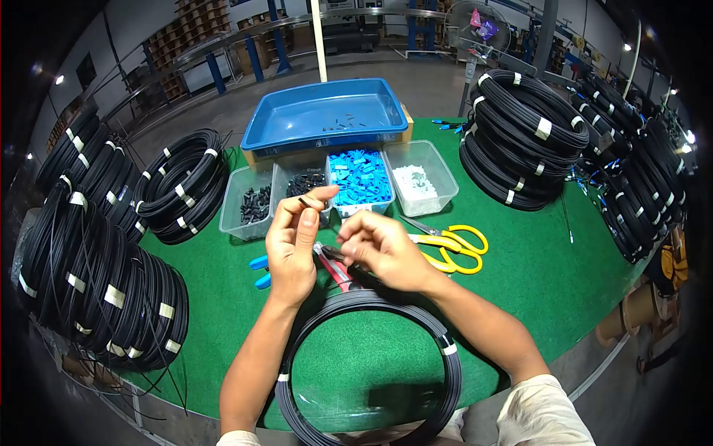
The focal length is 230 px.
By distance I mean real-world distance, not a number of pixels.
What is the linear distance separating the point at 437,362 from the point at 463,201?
0.345 meters

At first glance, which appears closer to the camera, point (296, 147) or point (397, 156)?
point (296, 147)

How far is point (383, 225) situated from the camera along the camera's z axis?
10.17 inches

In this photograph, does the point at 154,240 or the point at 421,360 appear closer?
the point at 421,360

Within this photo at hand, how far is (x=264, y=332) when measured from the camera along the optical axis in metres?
0.241

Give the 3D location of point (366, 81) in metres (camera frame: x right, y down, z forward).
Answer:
(0.033, -0.401, 0.547)

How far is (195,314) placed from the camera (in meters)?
0.364

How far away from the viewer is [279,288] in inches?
9.29

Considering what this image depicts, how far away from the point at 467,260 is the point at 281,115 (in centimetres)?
57.7

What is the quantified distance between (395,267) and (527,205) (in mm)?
419

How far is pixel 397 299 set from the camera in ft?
1.066

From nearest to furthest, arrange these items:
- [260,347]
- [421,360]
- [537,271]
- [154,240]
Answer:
[260,347] < [421,360] < [537,271] < [154,240]

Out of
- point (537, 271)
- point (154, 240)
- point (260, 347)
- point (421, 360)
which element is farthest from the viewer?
point (154, 240)

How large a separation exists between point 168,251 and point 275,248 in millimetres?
474

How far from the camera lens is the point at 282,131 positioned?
492 mm

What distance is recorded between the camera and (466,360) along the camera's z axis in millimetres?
294

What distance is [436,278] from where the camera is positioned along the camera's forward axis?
9.79 inches

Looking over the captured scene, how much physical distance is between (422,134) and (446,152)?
91 mm

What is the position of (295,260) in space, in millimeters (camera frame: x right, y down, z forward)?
(-61, 37, 230)

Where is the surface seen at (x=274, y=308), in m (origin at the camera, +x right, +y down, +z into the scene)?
(-0.093, 0.097, 0.242)

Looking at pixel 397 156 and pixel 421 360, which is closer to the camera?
pixel 421 360

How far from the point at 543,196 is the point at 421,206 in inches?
12.71

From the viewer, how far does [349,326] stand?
0.348 meters
